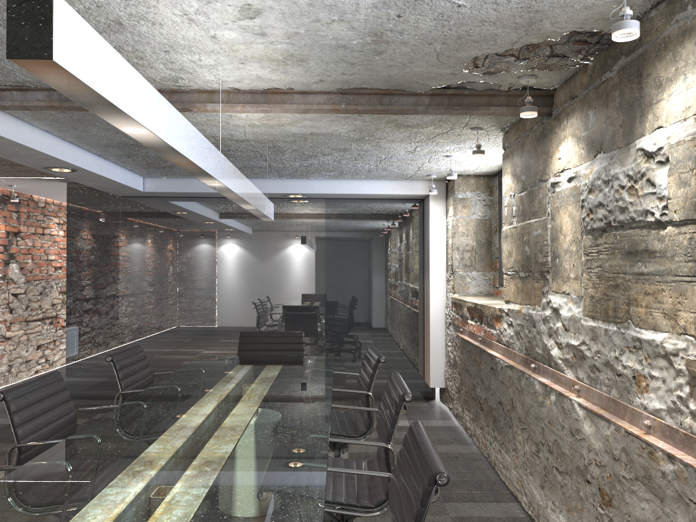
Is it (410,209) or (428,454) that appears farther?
(410,209)

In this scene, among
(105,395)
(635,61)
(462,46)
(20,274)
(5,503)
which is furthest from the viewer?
(105,395)

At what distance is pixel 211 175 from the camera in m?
2.12

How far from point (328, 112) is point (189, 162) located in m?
1.20

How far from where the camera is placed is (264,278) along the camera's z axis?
6065mm

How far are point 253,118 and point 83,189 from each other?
339 cm

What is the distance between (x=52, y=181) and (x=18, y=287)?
3.83ft

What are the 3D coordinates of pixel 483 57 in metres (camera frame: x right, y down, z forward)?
(0.56, -0.84, 2.49)

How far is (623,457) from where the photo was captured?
2.12m

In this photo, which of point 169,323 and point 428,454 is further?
point 169,323

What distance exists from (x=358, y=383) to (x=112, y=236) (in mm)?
3585

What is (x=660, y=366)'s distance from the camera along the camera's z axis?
187cm

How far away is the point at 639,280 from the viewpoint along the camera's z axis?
79.5 inches

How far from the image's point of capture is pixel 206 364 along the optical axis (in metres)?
3.70

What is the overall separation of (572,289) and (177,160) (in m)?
1.73

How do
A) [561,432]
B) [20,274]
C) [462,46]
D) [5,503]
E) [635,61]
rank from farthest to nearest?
[20,274] > [561,432] > [462,46] > [635,61] > [5,503]

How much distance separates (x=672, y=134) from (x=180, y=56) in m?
1.81

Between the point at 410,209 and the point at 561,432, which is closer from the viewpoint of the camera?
the point at 561,432

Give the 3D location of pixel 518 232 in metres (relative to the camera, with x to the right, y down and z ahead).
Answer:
(0.95, -0.16, 3.37)

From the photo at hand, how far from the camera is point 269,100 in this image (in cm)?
289

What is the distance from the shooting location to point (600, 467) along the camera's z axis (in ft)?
7.65

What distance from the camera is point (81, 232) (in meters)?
6.05

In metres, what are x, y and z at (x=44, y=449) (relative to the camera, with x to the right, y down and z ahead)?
(-1.21, 0.75, 2.41)
